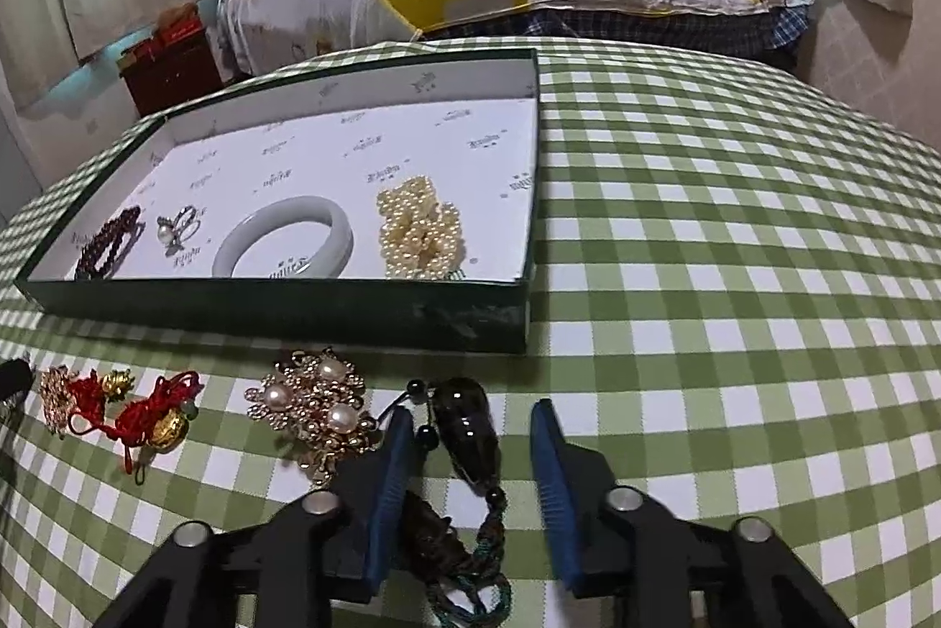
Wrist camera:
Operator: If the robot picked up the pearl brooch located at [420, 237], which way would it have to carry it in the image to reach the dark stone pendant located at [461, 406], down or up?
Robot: Down
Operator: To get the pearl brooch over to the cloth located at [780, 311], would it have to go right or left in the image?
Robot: Right
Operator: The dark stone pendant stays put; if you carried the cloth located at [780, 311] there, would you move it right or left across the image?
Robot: Left
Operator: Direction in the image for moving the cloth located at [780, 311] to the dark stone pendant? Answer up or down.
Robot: Down
